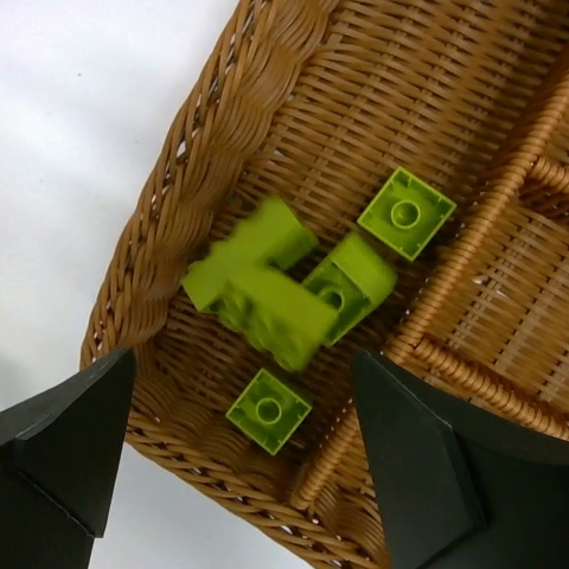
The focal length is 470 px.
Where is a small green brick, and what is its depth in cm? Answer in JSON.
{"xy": [269, 411], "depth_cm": 23.6}
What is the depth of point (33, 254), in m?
0.285
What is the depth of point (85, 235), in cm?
27.7
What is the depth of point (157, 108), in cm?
26.4
